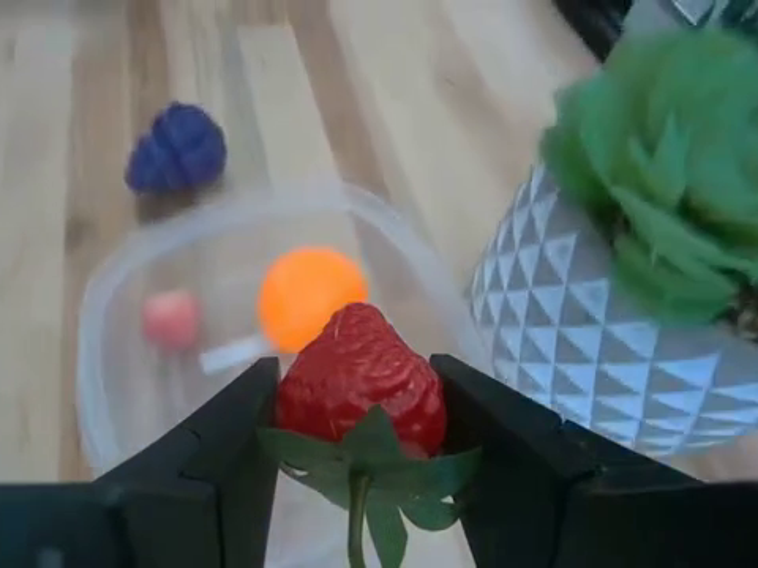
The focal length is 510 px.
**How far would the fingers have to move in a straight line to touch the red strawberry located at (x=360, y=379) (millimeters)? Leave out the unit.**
24

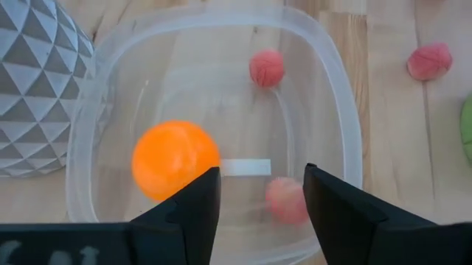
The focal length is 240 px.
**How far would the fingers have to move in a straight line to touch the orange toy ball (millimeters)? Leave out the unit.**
51

